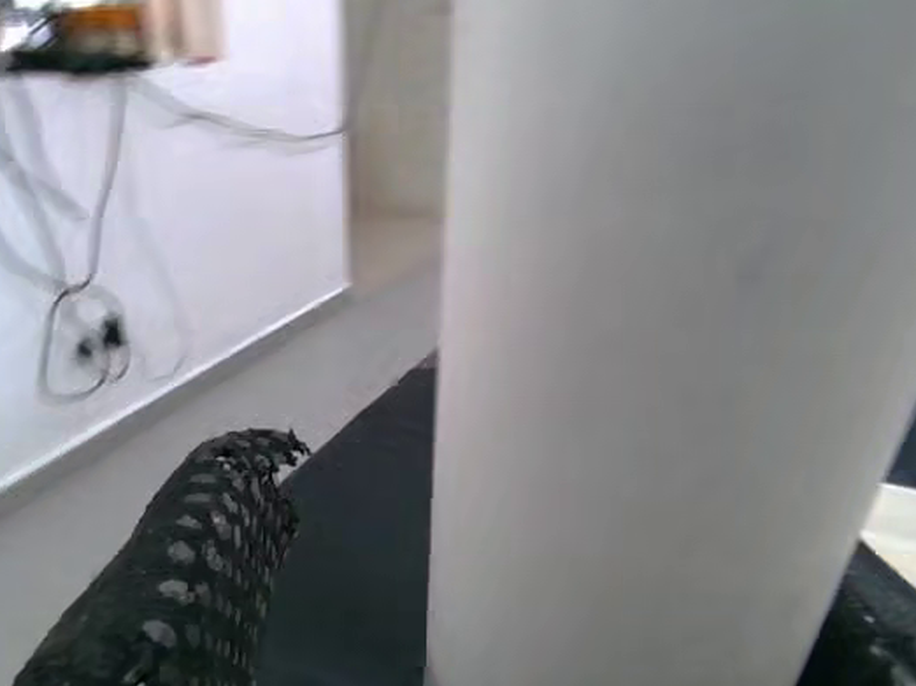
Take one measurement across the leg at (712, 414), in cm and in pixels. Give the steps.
Physical span ≈ 3.5 cm
Endpoints: (437, 403), (907, 422)
Span in pixels = √((907 − 437)² + (422 − 403)²) = 470 px
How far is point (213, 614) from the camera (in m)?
0.064
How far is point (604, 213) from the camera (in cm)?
4.4
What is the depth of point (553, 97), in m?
0.043
